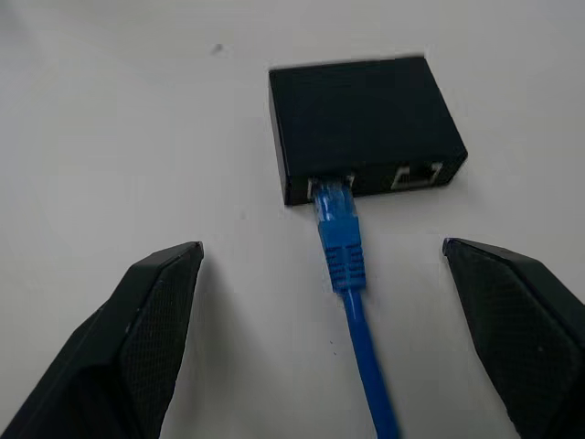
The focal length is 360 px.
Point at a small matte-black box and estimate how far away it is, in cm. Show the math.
Location: (368, 123)
Endpoints: (275, 138), (448, 115)
Apparent span = sqrt((448 - 275)^2 + (138 - 115)^2) = 175 px
Actual span ≈ 5.5 cm
Distance = focal length * actual span / apparent span = 360 * 5.5 / 175 = 11.3 cm
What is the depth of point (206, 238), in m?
0.114
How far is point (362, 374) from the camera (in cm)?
9.5
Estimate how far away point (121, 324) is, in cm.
6.1
